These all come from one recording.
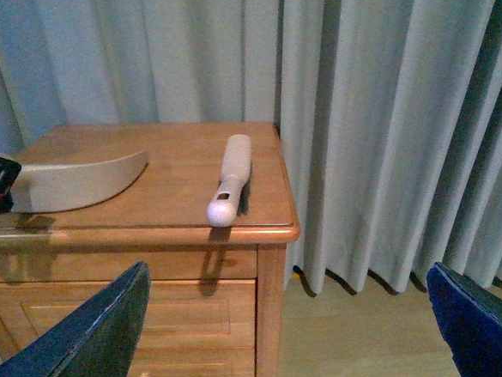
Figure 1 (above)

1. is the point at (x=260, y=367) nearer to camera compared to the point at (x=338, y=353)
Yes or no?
Yes
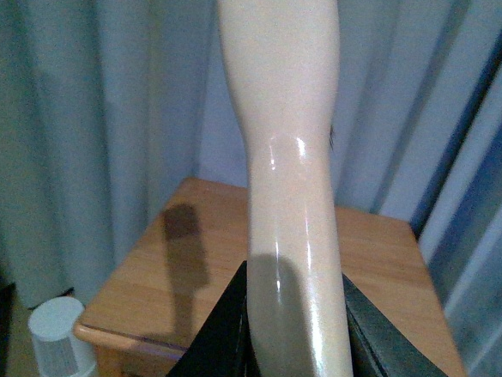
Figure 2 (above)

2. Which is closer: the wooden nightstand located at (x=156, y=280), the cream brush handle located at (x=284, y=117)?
The cream brush handle
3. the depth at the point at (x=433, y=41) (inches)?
21.6 inches
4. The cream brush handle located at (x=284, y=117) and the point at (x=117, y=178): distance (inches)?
25.9 inches
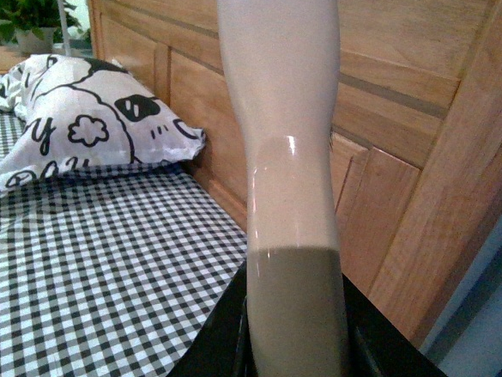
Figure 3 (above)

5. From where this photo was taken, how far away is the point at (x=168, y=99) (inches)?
31.6 inches
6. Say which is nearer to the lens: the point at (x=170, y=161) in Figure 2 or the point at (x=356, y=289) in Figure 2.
The point at (x=356, y=289) in Figure 2
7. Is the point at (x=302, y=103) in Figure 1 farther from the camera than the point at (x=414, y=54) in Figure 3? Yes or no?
Yes
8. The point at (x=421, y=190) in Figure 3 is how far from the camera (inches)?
13.6 inches
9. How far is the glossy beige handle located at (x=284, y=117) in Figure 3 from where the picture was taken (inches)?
3.7 inches
